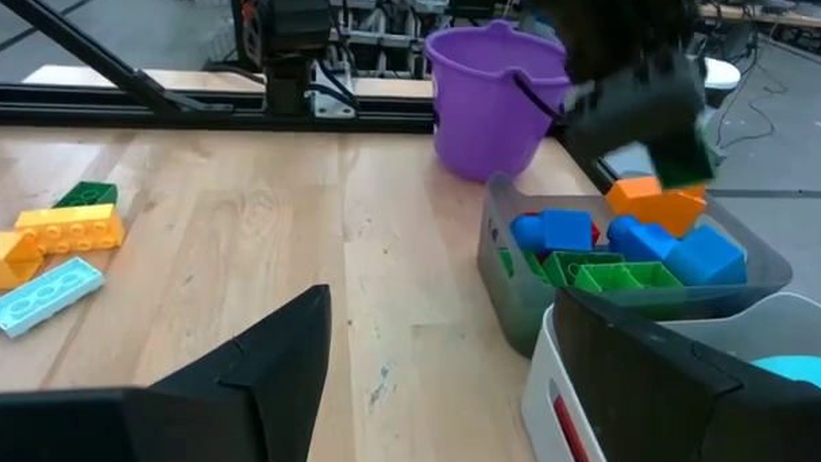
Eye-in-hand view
(1) how far left or right do the fingers have to go to be in line with the green brick at pixel [88, 193]
Tell me briefly.
Solution: About 11.3 inches to the left, I think.
(2) Distance and direction, both horizontal and vertical, from the gripper's aim to the blue brick at pixel [26, 307]? Answer in a sentence.
Solution: Slide 10.6 inches to the left and 3.9 inches down.
(3) Would you say the yellow brick at pixel [70, 228] is left or right of the gripper? Tell me briefly.
Solution: My answer: left.
(4) side-to-side offset of the orange brick at pixel [4, 254] from fingertips
Answer in a sentence.
Solution: It's 11.5 inches to the left.
